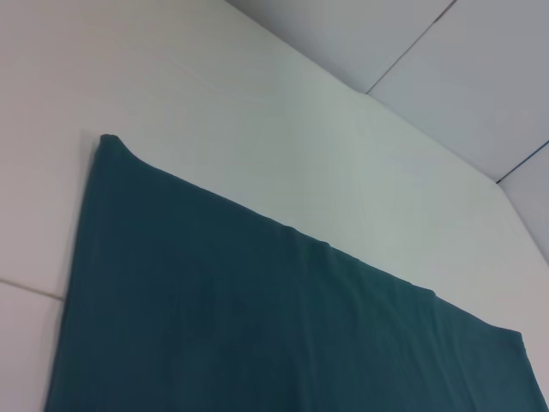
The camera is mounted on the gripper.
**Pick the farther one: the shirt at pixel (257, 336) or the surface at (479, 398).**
the surface at (479, 398)

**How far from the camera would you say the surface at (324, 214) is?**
53.4 cm

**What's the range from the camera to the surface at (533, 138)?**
99.4 cm

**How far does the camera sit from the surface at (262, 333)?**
36.4 cm

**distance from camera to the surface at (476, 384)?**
50.3 cm

